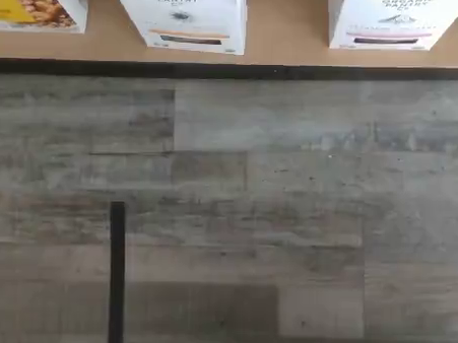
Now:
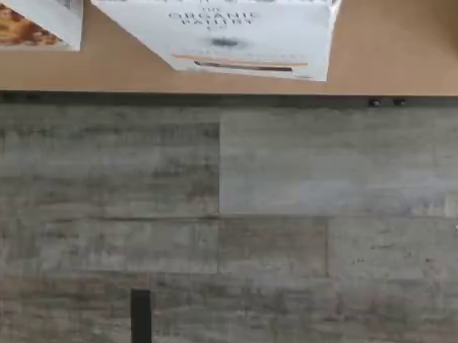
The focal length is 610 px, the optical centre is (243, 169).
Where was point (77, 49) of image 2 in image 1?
[83, 32]
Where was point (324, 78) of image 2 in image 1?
[242, 53]
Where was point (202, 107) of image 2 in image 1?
[163, 78]
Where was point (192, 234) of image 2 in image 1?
[154, 164]
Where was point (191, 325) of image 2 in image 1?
[152, 225]
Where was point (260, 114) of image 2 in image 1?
[202, 84]
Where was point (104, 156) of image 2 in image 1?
[93, 111]
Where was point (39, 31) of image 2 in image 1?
[63, 14]
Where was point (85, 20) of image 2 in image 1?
[88, 14]
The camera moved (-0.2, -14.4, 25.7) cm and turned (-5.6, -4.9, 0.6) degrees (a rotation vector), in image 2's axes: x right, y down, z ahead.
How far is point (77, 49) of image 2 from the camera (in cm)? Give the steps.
In image 1: (83, 32)
Lens distortion: small
With the camera's turn undone = (83, 32) rotated by (5.6, 4.9, -0.6) degrees = (132, -28)
Disparity in y = -28 − 49 = -77 px
Pixels from centre = -28 − 169 = -197 px
Depth = (focal length × move down − pixels from centre × move ahead) ÷ disparity = (610 × (-14.4) − (-197) × 25.7) ÷ (-77) = (-8784 − (-5062.9)) ÷ (-77) = -3721.1 ÷ (-77) = 48.3 cm
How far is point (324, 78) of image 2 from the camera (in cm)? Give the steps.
In image 1: (242, 53)
Lens distortion: small
With the camera's turn undone = (242, 53) rotated by (5.6, 4.9, -0.6) degrees = (293, -11)
Disparity in y = -11 − 78 = -89 px
Pixels from centre = -11 − 169 = -180 px
Depth = (focal length × move down − pixels from centre × move ahead) ÷ disparity = (610 × (-14.4) − (-180) × 25.7) ÷ (-89) = (-8784 − (-4626)) ÷ (-89) = -4158 ÷ (-89) = 46.7 cm
